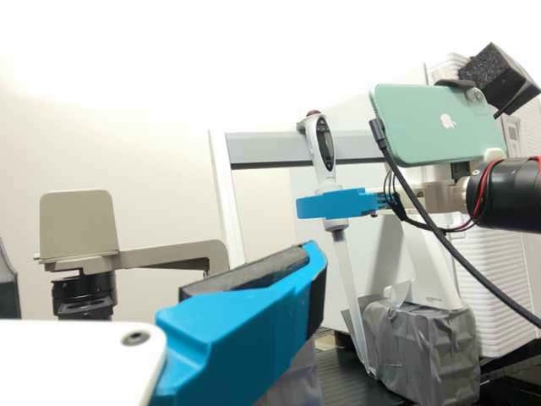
[request] In this picture, how far from the camera is the pipette at (321,152)? Report lengths in mm.
[reply] 490 mm
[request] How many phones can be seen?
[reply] There is one phone in view.
[request] Seen from the camera, which is farther off, point (330,312) or point (347,321)?
[reply] Point (330,312)
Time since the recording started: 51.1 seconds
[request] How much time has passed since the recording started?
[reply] 51.1 seconds have passed since the recording started.
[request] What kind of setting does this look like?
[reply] It looks like an indoor workspace with robotic equipment in front of a pale wall.
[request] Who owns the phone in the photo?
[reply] Can't tell from the photo.
